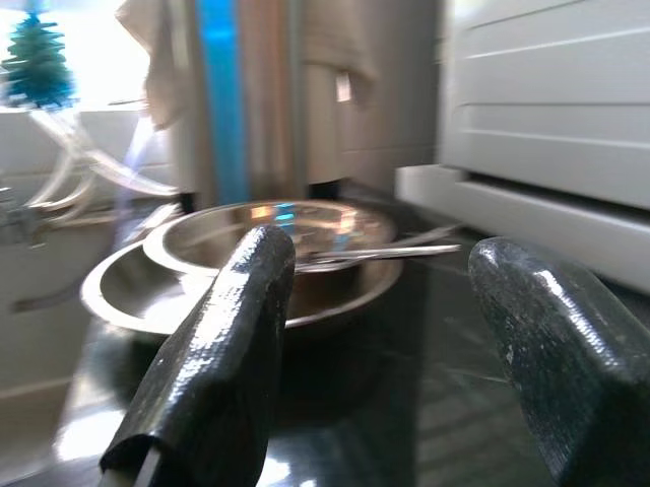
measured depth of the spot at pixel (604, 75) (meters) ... 0.336
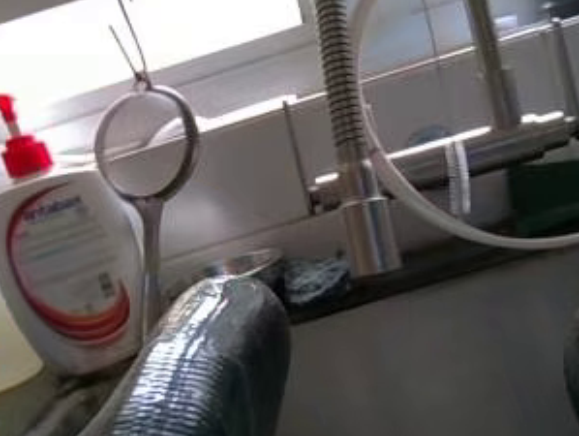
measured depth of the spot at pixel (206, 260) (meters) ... 0.576
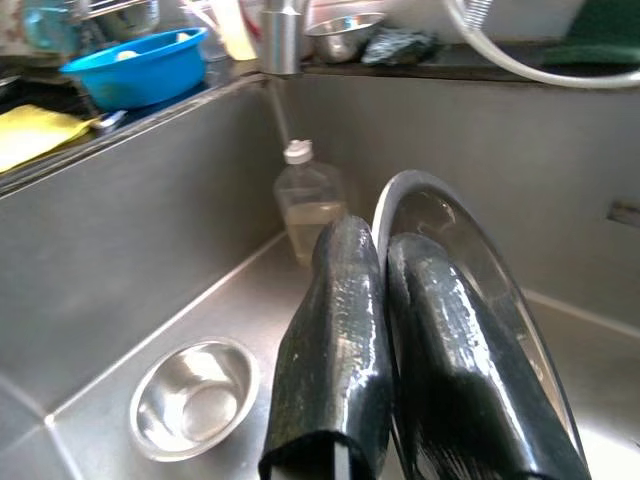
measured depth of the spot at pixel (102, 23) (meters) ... 0.535
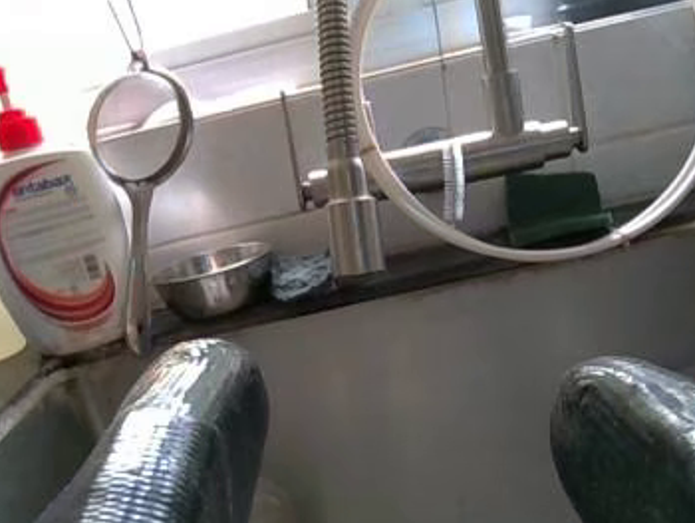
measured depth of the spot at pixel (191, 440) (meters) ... 0.069
